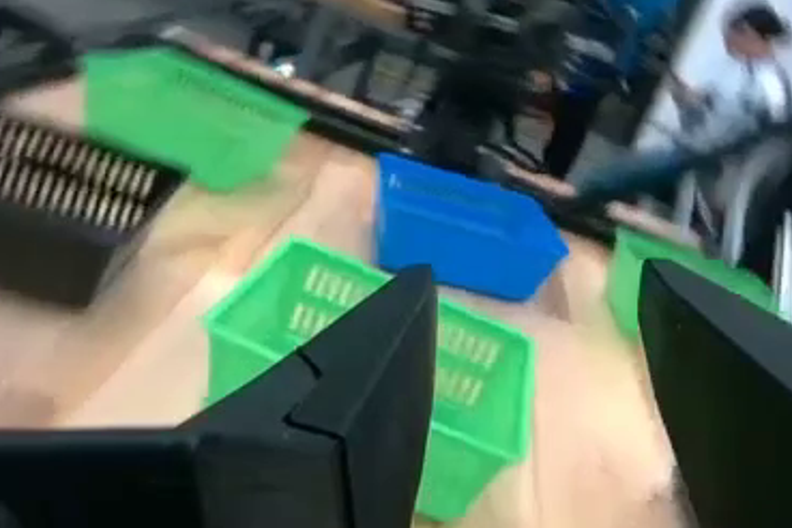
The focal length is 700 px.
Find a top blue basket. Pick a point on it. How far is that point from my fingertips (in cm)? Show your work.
Where the fingertips would meet: at (537, 294), depth ~ 11.0 cm
Top blue basket: at (458, 226), depth ~ 52.7 cm
Forward = object depth - fingertip depth = 52.7 - 11.0 = 41.7 cm
Right of the fingertips ~ -2.1 cm
Down from the fingertips ~ 2.2 cm
Total distance = sqrt(forward**2 + right**2 + down**2) = sqrt(41.7**2 + (-2.1)**2 + 2.2**2) = 41.8 cm
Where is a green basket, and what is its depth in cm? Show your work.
Pixel: (172, 108)
Edges: (84, 68), (277, 158)
Apparent span = sqrt((277 - 84)**2 + (158 - 68)**2) = 213 px
Real span ~ 16.0 cm
Depth = focal length * real span / apparent span = 700 * 16.0 / 213 = 52.6 cm
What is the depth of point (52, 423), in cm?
28.9
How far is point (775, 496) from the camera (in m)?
0.067
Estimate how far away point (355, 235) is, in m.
0.563
